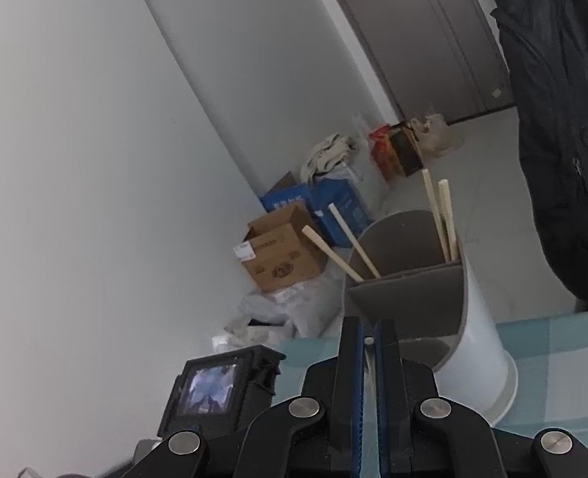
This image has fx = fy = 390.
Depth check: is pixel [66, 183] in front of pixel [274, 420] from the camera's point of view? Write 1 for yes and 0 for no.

0

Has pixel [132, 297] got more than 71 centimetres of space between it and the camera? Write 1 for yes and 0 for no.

1

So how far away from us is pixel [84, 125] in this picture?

About 110.0 centimetres.

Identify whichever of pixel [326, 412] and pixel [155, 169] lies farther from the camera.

Pixel [155, 169].

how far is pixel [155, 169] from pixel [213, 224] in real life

About 30.1 centimetres.

